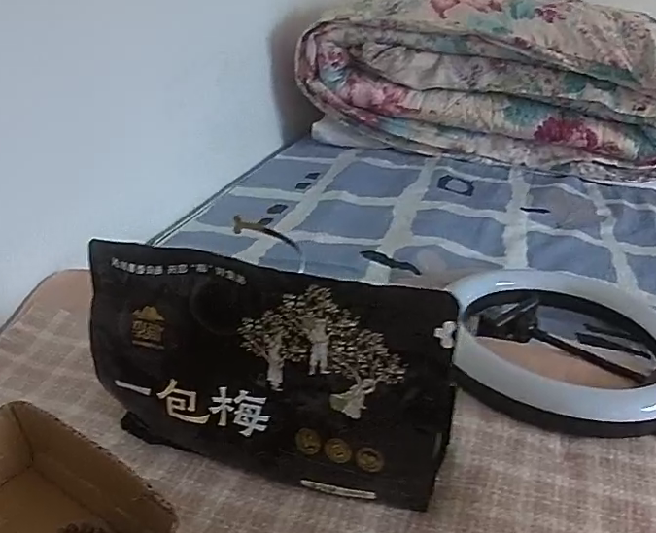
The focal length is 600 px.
Operator: Which is further into the scene, the folded floral quilt at x=500, y=79 or pixel x=84, y=357?
Robot: The folded floral quilt at x=500, y=79
Operator: Tell me which of pixel x=264, y=216 and pixel x=254, y=92 is more distant from the lens.
Robot: Pixel x=254, y=92
Operator: How far off is pixel x=168, y=153 from whoever took this picture? (in m)
Robot: 0.795 meters
